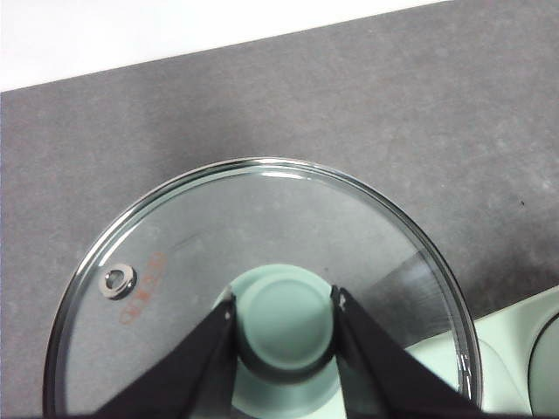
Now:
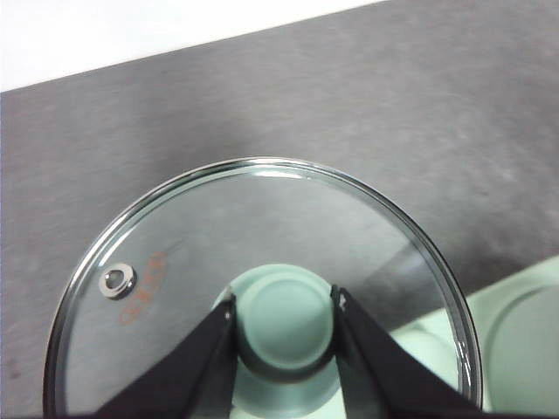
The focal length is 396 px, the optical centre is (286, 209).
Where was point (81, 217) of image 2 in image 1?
[123, 209]
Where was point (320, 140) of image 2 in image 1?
[359, 143]
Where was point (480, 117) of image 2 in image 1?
[519, 126]
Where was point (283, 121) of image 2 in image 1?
[321, 122]
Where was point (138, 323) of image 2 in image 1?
moved
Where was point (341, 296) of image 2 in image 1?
on the gripper
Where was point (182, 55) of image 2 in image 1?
[223, 53]
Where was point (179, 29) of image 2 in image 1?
[222, 27]
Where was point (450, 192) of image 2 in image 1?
[488, 200]
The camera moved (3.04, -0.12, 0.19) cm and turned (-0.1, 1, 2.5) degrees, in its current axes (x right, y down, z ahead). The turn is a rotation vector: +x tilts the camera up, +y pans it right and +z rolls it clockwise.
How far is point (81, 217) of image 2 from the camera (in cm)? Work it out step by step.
Match in image 1: (123, 209)
Lens distortion: small
Without the rotation = (123, 209) rotated by (0.1, -1, -2.5) degrees = (115, 216)
Parallax in x = 115 - 81 = 34 px
Pixels from centre = 115 - 286 = -171 px
Depth = (focal length * move right - pixels from centre * move ahead) / parallax = (396 * 3.04 - (-171) * 0.19) / 34 = (1203.84 - (-32.49)) / 34 = 1236.33 / 34 = 36.4 cm
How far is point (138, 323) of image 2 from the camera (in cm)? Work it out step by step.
Match in image 1: it moved, so can't triangulate
Depth by eye ~ 15.8 cm
